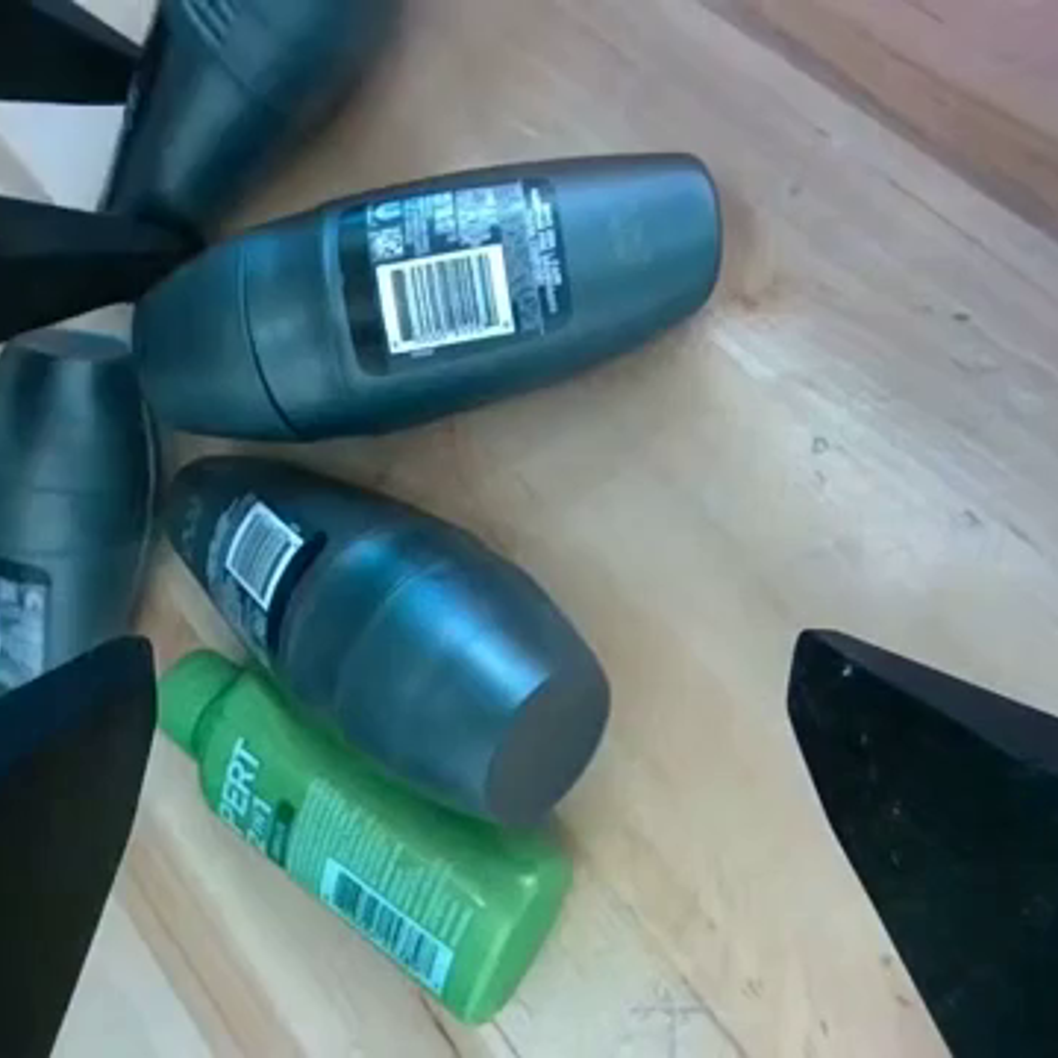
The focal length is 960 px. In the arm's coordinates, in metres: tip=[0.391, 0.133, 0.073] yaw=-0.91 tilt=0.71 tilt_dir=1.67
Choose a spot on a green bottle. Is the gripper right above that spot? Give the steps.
Green bottle: at (365, 853)
Spot straight below the gripper: (720, 632)
Error right in the image ≈ -0.058 m
Error up in the image ≈ -0.044 m
Image right, in the arm's axes = (cos(yaw), sin(yaw)) = (cos(-0.91), sin(-0.91)) = (0.614, -0.790)
Image up, in the arm's axes = (-sin(yaw), cos(yaw)) = (0.790, 0.614)
Move = error right × image right + error up × image up = -0.058 × (0.614, -0.790) + (-0.044) × (0.790, 0.614) = (-0.070, 0.019) m
Target = tip + move = (0.391, 0.133) + (-0.070, 0.019) = (0.321, 0.152) m
Length of the move = √((-0.070)² + 0.019²) = 0.073 m
Lined up (within 0.02 m)? 0.073 ≥ 0.02, so no
